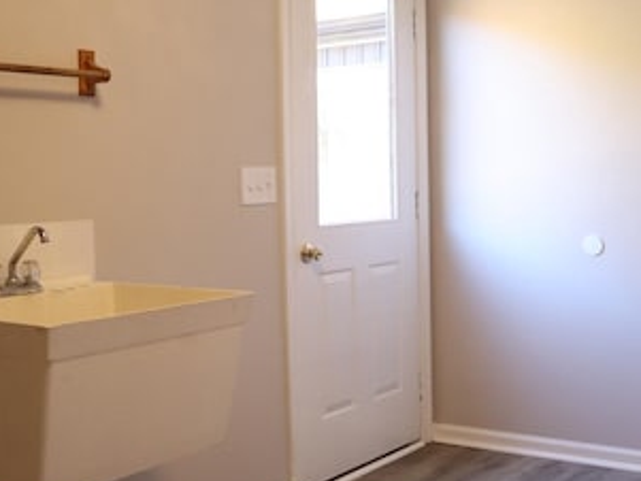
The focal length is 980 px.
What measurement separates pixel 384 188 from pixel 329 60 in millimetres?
586

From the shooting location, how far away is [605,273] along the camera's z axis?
3.71 metres

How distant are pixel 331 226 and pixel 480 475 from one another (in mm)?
1099

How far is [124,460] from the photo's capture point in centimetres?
221

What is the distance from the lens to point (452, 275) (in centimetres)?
412

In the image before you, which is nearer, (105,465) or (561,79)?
(105,465)

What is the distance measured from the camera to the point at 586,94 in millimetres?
3706

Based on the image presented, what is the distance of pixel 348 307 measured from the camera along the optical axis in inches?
146

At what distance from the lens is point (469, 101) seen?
4.02 m

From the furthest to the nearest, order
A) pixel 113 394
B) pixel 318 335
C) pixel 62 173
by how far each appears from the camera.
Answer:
pixel 318 335, pixel 62 173, pixel 113 394

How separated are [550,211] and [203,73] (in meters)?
1.56

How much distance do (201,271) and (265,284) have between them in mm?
309

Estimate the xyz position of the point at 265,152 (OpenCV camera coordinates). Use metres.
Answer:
(-0.18, -0.30, 3.27)

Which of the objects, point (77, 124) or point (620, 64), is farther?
point (620, 64)

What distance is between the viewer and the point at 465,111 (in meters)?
4.04

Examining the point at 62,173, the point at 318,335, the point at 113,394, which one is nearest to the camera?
the point at 113,394

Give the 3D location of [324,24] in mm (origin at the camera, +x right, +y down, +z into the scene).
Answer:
(17, -800, 3584)

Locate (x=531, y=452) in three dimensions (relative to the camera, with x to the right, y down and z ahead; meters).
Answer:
(0.85, 0.85, 3.94)

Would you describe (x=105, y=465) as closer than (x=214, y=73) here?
Yes

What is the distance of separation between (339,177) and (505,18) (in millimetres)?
981

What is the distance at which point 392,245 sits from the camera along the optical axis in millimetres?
3945

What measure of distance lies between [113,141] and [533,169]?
180cm

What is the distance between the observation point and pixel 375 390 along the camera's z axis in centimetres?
387
